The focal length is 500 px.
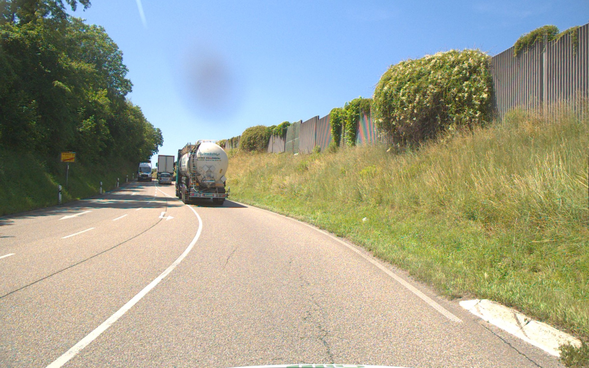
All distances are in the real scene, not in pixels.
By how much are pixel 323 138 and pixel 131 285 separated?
38.0 metres

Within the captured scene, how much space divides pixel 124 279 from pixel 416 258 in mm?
4894

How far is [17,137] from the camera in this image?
1193 inches

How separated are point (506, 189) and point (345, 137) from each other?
86.2 ft

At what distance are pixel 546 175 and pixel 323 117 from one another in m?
34.5

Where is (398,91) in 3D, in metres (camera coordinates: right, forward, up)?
(4.58, 22.95, 3.95)

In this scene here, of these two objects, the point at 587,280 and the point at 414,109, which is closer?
the point at 587,280

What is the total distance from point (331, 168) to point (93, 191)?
2168 cm

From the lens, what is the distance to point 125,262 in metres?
9.02

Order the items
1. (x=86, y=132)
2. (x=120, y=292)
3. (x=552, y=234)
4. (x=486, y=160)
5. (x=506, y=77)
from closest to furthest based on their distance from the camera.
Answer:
(x=120, y=292)
(x=552, y=234)
(x=486, y=160)
(x=506, y=77)
(x=86, y=132)

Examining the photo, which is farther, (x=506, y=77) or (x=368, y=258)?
(x=506, y=77)

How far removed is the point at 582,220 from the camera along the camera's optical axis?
29.4ft

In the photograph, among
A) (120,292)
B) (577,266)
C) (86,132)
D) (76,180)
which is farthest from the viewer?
(86,132)

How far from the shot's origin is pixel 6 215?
19430 mm

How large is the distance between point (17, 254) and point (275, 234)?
21.6 ft

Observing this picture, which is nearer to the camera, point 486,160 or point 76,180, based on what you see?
point 486,160

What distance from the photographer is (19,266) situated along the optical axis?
8.50 m

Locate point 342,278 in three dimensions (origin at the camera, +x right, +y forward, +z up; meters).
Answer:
(0.69, 7.90, -1.48)

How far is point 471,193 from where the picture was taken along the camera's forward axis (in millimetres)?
13054

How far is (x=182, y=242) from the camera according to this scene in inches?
480

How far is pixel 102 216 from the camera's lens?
20046 mm

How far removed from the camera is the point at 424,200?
49.8 feet

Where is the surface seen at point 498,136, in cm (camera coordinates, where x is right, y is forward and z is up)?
(638, 1591, 135)
